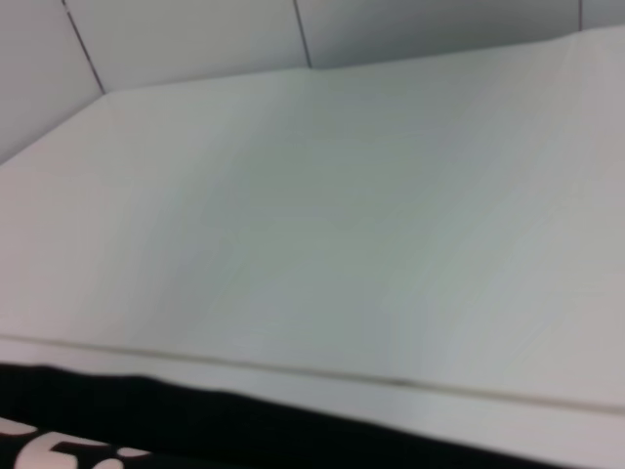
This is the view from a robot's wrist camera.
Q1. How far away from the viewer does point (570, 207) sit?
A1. 46.7 cm

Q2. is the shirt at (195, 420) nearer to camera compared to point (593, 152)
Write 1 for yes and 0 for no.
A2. 1

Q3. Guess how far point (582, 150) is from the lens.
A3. 53.3 cm

